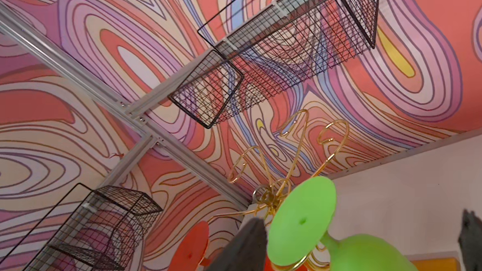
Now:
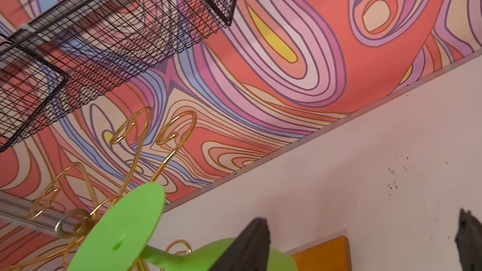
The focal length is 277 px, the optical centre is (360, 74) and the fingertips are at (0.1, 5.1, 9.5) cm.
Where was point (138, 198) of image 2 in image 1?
[315, 187]
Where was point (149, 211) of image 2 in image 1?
[325, 200]
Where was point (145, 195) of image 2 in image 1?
[320, 186]
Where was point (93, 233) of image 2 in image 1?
[282, 207]
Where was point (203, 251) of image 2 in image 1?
[352, 241]
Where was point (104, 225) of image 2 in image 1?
[290, 202]
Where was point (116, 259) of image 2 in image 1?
[304, 232]
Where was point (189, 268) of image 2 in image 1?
[343, 253]
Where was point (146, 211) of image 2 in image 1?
[323, 199]
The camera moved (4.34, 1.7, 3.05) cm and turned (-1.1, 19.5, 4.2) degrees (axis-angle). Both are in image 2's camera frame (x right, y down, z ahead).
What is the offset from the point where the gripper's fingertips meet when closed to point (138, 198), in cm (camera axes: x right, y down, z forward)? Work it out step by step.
In image 1: (315, 187)
Lens distortion: small
Without the rotation = (315, 187) rotated by (1.1, -19.5, -4.2) degrees = (219, 201)
Shift in x = 219 - 138 = 81 px
Pixels from centre = 219 - 360 = -141 px
Depth = (focal length * move right - pixels from centre * move ahead) / shift = (277 * 4.34 - (-141) * 3.05) / 81 = (1202.18 - (-430.05)) / 81 = 1632.23 / 81 = 20.2 cm
Right of the camera ≈ -16.2 cm
Down from the camera ≈ 8.4 cm
Offset = (right, down, depth) - fingertips = (-16.2, 8.4, 20.2) - (0.1, 5.1, 9.5) = (-16.3, 3.3, 10.7) cm
Between the fingers? no
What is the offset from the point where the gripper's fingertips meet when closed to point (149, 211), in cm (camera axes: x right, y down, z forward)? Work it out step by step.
In image 1: (325, 200)
Lens distortion: small
Without the rotation = (325, 200) rotated by (1.1, -19.5, -4.2) degrees = (232, 212)
Shift in x = 232 - 149 = 83 px
Pixels from centre = 232 - 360 = -128 px
Depth = (focal length * move right - pixels from centre * move ahead) / shift = (277 * 4.34 - (-128) * 3.05) / 83 = (1202.18 - (-390.4)) / 83 = 1592.58 / 83 = 19.2 cm
Right of the camera ≈ -14.7 cm
Down from the camera ≈ 8.9 cm
Offset = (right, down, depth) - fingertips = (-14.7, 8.9, 19.2) - (0.1, 5.1, 9.5) = (-14.8, 3.8, 9.7) cm
Between the fingers? no
